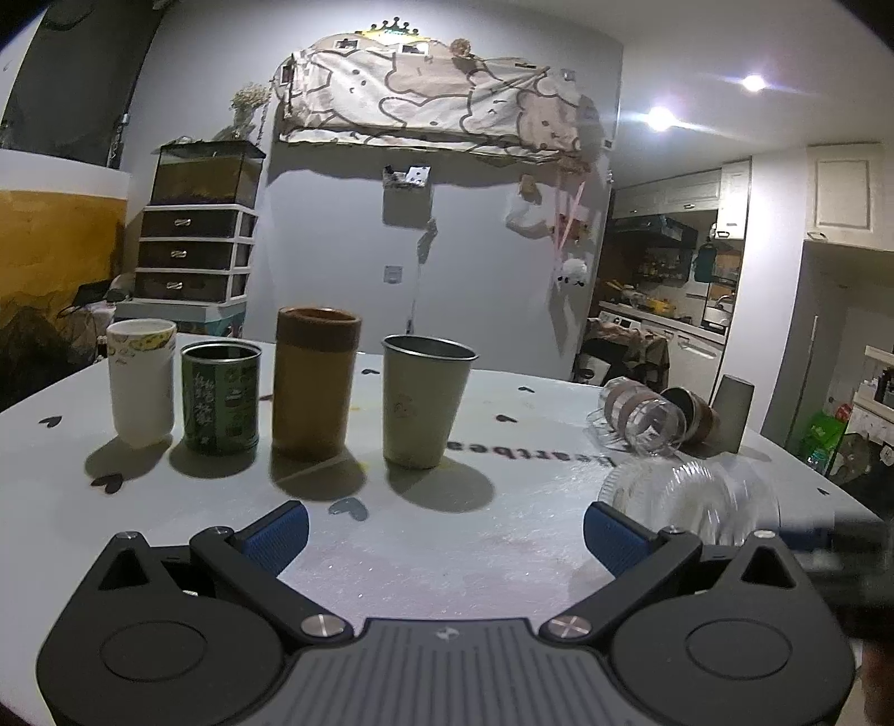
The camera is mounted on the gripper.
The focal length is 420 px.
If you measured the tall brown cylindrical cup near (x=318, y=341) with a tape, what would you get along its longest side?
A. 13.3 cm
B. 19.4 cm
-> A
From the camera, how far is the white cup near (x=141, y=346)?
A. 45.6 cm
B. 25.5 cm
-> B
